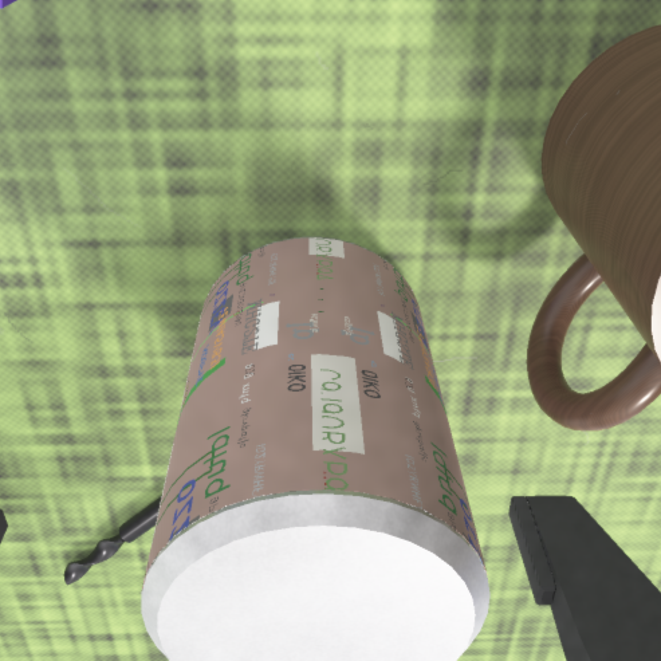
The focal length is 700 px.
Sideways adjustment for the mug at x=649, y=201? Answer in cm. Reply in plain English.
Measured left/right from the fingertips, the mug at x=649, y=201 sits 7.9 centimetres to the right.
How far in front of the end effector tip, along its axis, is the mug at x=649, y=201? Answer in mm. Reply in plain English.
Looking down the gripper's axis, the fingertips are behind the mug at x=649, y=201 by 57 millimetres.
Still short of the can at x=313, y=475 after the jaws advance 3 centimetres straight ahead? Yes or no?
no
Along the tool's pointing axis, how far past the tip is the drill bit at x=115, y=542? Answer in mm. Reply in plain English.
The remaining forward travel before the fingers are even with the drill bit at x=115, y=542 is 114 millimetres.
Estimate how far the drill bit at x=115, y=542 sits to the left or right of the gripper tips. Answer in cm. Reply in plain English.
The sideways correction needed to align the end effector with the drill bit at x=115, y=542 is 7.2 centimetres to the left.
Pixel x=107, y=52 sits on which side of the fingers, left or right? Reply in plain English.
From the hand's current position, pixel x=107, y=52 is to the left.
